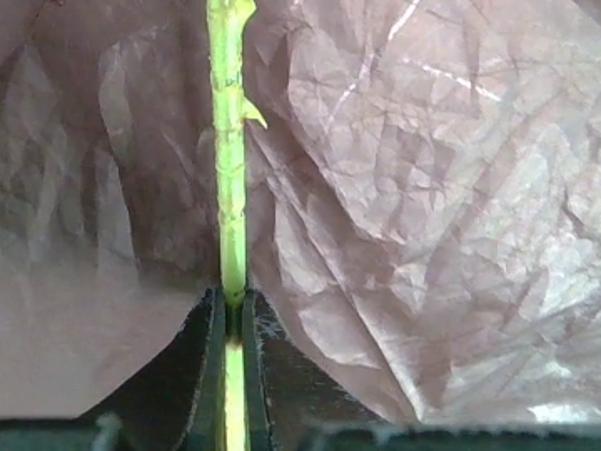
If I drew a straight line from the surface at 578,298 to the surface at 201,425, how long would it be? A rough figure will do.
About 13 centimeters apart.
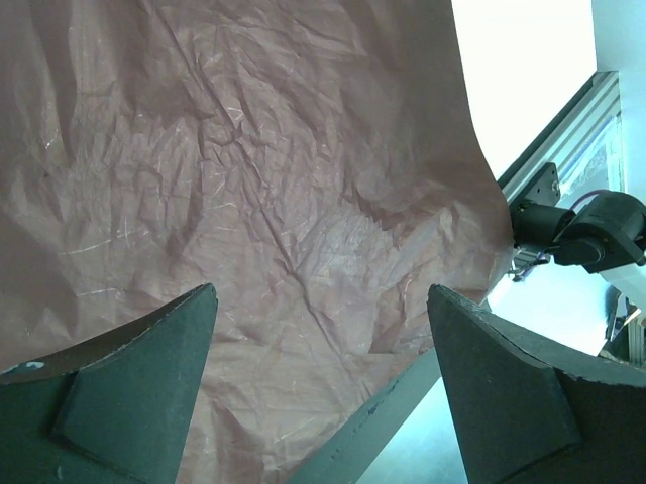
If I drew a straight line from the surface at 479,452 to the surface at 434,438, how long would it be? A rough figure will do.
About 50 centimeters apart.
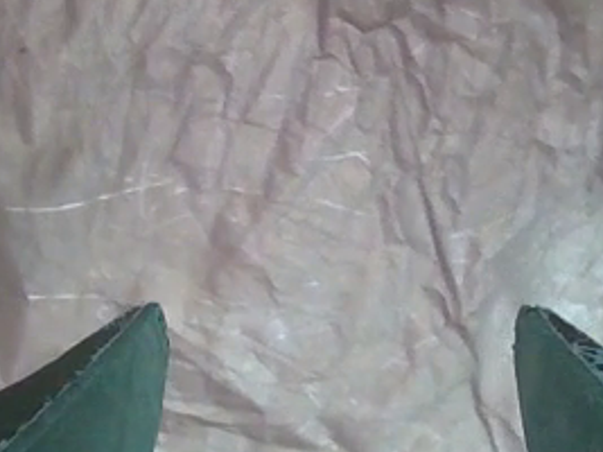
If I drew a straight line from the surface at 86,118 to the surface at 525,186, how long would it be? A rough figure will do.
About 17 centimeters apart.
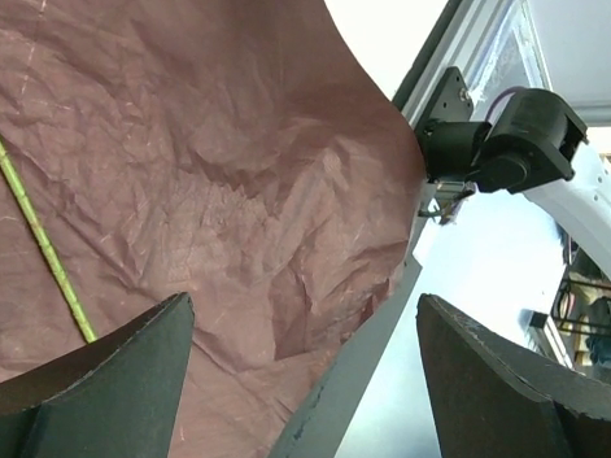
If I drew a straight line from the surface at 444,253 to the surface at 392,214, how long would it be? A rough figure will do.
About 15 centimeters apart.
